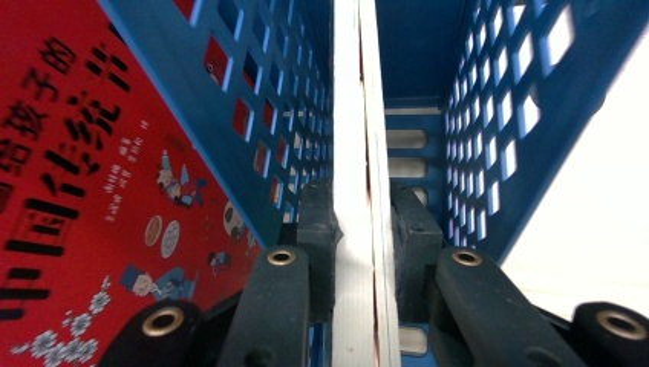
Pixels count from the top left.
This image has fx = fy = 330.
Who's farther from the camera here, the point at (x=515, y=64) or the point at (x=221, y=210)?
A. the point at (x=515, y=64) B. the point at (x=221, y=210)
B.
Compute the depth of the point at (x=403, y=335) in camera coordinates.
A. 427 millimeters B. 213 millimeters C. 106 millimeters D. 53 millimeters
B.
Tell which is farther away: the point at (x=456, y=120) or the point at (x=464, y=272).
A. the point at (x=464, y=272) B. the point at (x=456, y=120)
B.
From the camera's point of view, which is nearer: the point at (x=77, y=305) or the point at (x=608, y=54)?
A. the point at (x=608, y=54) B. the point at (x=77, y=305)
A.
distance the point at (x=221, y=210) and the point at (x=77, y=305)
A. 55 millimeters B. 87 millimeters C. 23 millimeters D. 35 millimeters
B.
